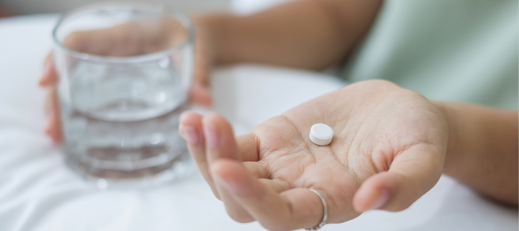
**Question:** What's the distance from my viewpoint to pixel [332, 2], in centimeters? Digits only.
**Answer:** 47.3

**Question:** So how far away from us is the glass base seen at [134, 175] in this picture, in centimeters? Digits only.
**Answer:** 34.3

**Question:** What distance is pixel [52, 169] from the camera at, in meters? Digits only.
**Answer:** 0.339

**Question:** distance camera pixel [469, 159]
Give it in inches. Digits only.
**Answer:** 12.1

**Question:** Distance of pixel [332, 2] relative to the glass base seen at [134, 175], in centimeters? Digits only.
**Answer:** 22.2

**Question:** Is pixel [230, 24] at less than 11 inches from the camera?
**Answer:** No

